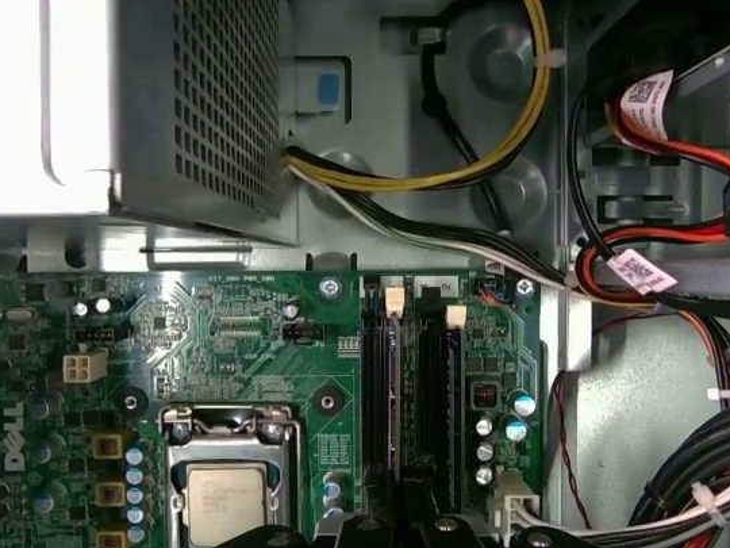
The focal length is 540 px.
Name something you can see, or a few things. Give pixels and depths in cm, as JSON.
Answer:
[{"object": "processor socket", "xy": [230, 474], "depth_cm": 19.7}]

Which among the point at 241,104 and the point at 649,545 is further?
the point at 649,545

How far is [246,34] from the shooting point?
0.128 metres

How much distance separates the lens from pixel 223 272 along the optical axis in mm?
202

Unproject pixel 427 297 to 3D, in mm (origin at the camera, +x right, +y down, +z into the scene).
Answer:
(23, 8, 194)

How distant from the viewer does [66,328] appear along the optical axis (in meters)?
0.202

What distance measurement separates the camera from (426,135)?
210 mm

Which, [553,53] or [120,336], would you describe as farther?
[120,336]

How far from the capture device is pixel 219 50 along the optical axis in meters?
0.105

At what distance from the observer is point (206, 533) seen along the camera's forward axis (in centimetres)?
19.7

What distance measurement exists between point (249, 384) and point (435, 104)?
0.424ft

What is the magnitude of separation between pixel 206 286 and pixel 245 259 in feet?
0.059

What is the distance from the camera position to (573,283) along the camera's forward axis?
186 millimetres

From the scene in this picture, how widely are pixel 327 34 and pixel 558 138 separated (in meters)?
0.099

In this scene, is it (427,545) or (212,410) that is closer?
(427,545)

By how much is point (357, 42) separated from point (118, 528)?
20.6 cm

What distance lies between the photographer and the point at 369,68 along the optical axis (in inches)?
8.28

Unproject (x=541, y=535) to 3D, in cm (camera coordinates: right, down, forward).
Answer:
(3.2, 4.8, 9.7)
